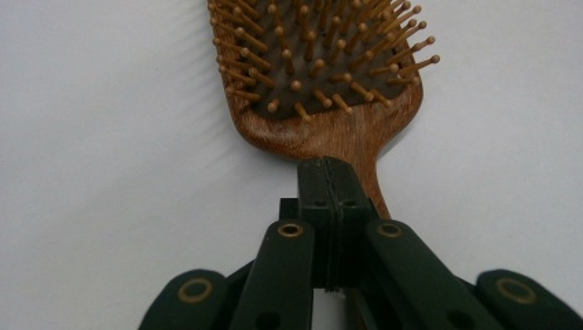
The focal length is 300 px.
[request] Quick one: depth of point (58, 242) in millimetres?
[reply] about 111 mm
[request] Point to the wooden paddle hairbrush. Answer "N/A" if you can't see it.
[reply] (323, 76)
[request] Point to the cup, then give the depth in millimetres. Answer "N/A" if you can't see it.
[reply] N/A
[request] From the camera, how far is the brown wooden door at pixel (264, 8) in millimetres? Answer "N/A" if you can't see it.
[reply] N/A
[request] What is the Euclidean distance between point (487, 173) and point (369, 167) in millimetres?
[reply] about 65 mm
